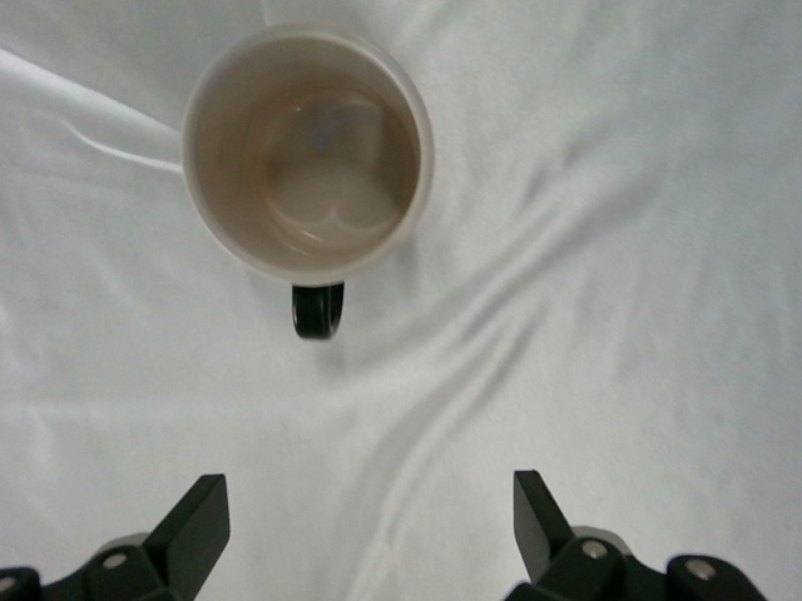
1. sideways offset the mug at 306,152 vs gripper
left: 4 centimeters
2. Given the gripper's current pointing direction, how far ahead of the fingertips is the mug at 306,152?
10 centimeters
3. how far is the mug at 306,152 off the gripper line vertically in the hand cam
up: 13 centimeters
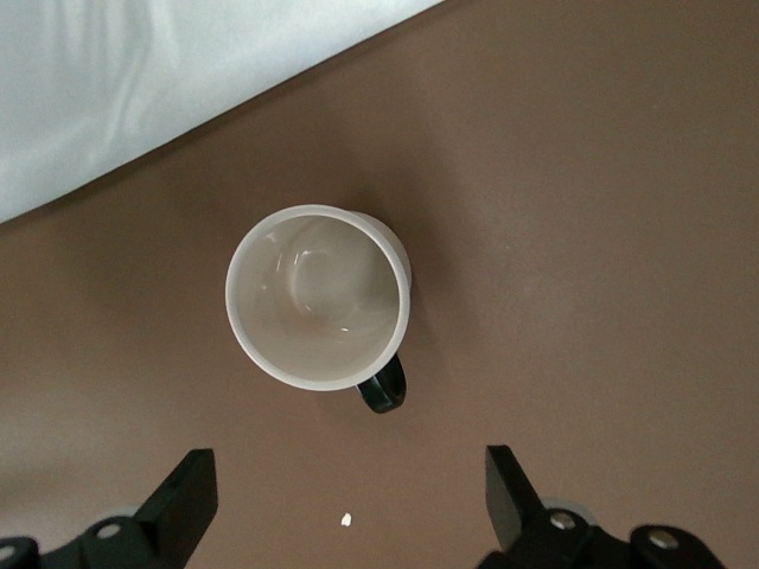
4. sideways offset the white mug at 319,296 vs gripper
left: 3 centimeters
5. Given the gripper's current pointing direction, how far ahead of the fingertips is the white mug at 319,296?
16 centimeters
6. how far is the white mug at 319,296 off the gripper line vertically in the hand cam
up: 3 centimeters
